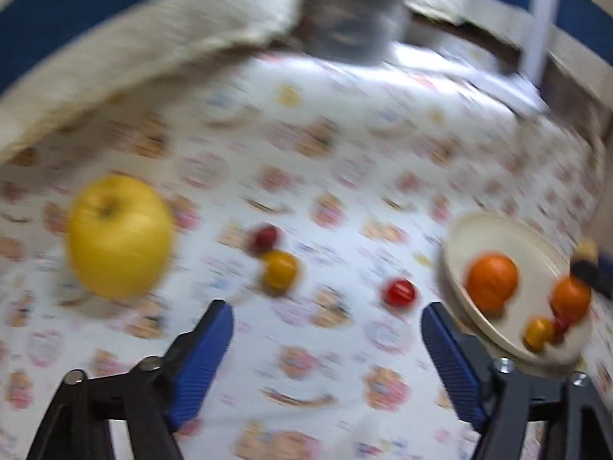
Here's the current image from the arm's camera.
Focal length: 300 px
[request] How much jaw opening does the yellow cherry tomato near [282, 265] require? Tell me briefly.
[reply] My estimate is 2.6 cm.
[request] depth check: the red cherry tomato near [399, 294] vs the plate, which is farther
Tell me briefly.
[reply] Probably the plate.
